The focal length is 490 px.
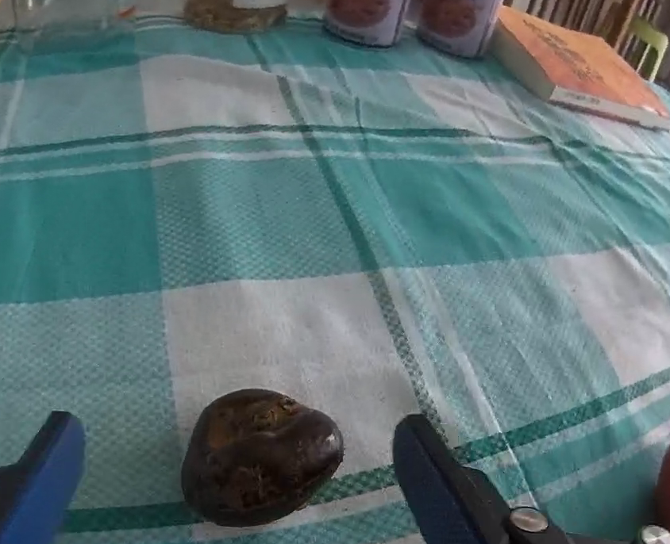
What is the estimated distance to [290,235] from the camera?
0.193 metres

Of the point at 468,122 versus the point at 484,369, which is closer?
the point at 484,369

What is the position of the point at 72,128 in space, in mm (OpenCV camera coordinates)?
(-127, -73, 211)

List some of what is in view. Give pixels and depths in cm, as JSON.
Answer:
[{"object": "orange book", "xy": [580, 74], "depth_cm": 37.0}, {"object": "green checked tablecloth", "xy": [243, 241], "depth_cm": 18.6}, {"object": "dark brown wrinkled fruit", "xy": [263, 467], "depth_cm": 10.5}]

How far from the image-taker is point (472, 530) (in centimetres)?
7.3

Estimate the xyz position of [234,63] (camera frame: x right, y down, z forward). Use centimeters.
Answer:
(-5.8, -13.0, 28.0)

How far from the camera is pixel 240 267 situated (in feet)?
0.578

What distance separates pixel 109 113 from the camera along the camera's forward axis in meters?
0.224

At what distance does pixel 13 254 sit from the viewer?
0.513 ft

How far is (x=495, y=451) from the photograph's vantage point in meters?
0.151

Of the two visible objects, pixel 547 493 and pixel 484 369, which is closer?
pixel 547 493

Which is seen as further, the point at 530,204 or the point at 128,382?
the point at 530,204

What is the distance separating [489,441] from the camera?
6.02 inches

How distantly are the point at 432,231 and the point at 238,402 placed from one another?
0.415 feet

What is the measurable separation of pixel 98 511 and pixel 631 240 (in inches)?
11.68

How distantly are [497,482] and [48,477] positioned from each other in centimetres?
13.1

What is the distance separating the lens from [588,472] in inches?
6.03

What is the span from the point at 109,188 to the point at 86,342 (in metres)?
0.077
